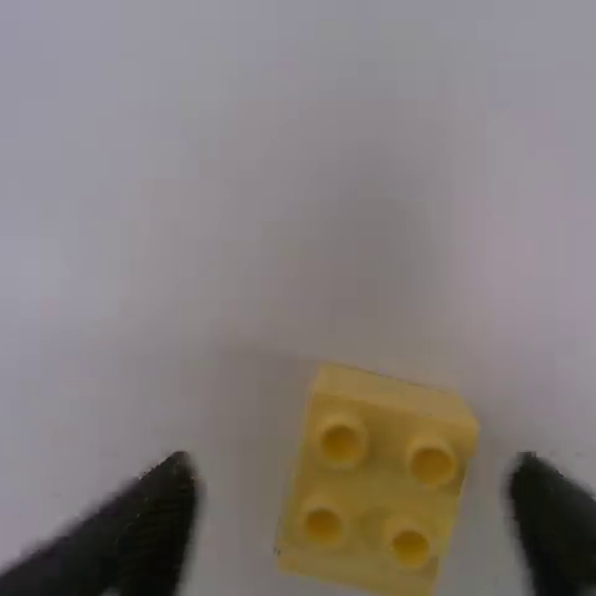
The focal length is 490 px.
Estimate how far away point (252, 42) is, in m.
0.099
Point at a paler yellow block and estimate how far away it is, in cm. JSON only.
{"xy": [389, 443], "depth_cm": 8.3}
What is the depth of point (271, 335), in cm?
10.7
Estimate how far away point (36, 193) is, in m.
0.105
